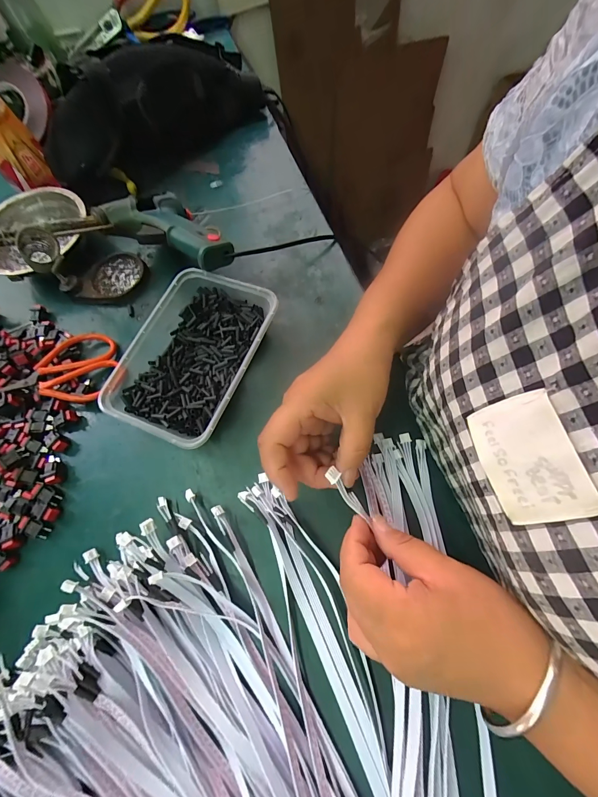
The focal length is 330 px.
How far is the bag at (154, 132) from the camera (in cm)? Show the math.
Edge pixels: (51, 170), (223, 58)
Physical span ≈ 25.2 cm
Span in pixels = sqrt((223 - 51)^2 + (170 - 58)^2) = 205 px
Depth = focal length * physical span / span in pixels = 330 * 25.2 / 205 = 40.6 cm
